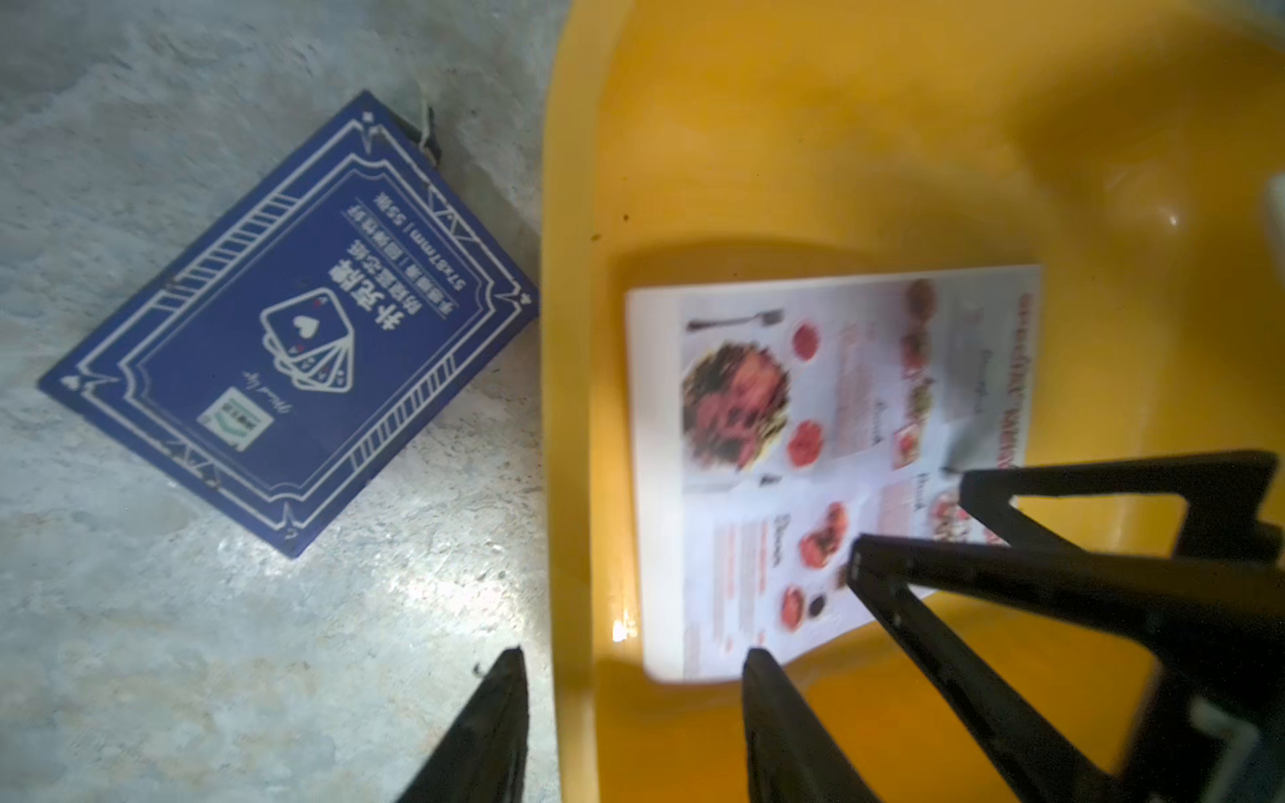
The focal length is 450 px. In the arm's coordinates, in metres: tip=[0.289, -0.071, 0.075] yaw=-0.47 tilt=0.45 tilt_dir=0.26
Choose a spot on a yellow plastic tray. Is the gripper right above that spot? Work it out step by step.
Yellow plastic tray: at (805, 138)
Spot straight below the gripper: (570, 530)
Gap right in the image ≈ 0.076 m
Gap up in the image ≈ 0.122 m
Image right, in the arm's axes = (cos(yaw), sin(yaw)) = (cos(-0.47), sin(-0.47)) = (0.892, -0.453)
Image up, in the arm's axes = (-sin(yaw), cos(yaw)) = (0.453, 0.892)
Move = gap right * image right + gap up * image up = 0.076 * (0.892, -0.453) + 0.122 * (0.453, 0.892) = (0.123, 0.074) m
Goal = tip + move = (0.289, -0.071) + (0.123, 0.074) = (0.412, 0.003) m
Distance to move = sqrt(0.123^2 + 0.074^2) = 0.144 m
Lined up (within 0.02 m)? 0.144 >= 0.02, so no
